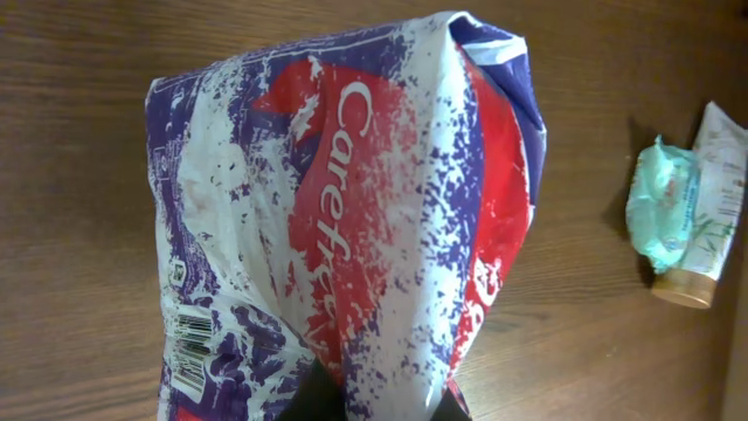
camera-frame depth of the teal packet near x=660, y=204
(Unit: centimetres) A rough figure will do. ~35 cm
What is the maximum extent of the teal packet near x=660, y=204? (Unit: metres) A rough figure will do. ~0.11 m
